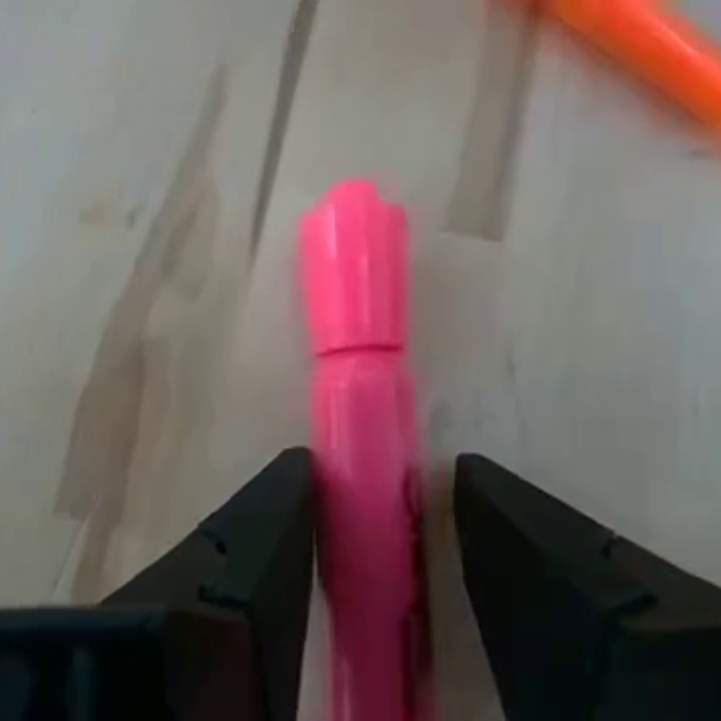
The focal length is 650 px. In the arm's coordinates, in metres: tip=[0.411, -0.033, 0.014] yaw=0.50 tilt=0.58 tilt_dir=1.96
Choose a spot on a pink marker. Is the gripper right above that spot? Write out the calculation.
Pink marker: pixel (361, 381)
Where the gripper would land: (392, 479)
Gap right in the image ≈ -0.006 m
Gap up in the image ≈ 0.015 m
Image right, in the arm's axes = (cos(yaw), sin(yaw)) = (cos(0.50), sin(0.50)) = (0.878, 0.479)
Image up, in the arm's axes = (-sin(yaw), cos(yaw)) = (-0.479, 0.878)
Move = gap right × image right + gap up × image up = -0.006 × (0.878, 0.479) + 0.015 × (-0.479, 0.878) = (-0.012, 0.010) m
Target = tip + move = (0.411, -0.033) + (-0.012, 0.010) = (0.399, -0.023) m
Length of the move = √((-0.012)² + 0.010²) = 0.016 m
Lined up (within 0.02 m)? 0.016 < 0.02, so yes
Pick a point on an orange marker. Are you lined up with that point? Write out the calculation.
Orange marker: pixel (669, 61)
Where the gripper would land: (392, 479)
Gap right in the image ≈ 0.052 m
Gap up in the image ≈ 0.075 m
Image right, in the arm's axes = (cos(yaw), sin(yaw)) = (cos(0.50), sin(0.50)) = (0.878, 0.479)
Image up, in the arm's axes = (-sin(yaw), cos(yaw)) = (-0.479, 0.878)
Move = gap right × image right + gap up × image up = 0.052 × (0.878, 0.479) + 0.075 × (-0.479, 0.878) = (0.010, 0.091) m
Target = tip + move = (0.411, -0.033) + (0.010, 0.091) = (0.421, 0.058) m
Length of the move = √(0.010² + 0.091²) = 0.092 m
Lined up (within 0.02 m)? 0.092 ≥ 0.02, so no
